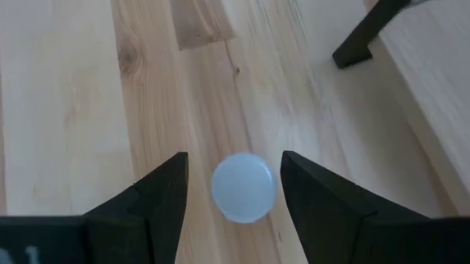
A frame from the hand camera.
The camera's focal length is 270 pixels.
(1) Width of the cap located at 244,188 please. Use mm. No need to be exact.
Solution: 26
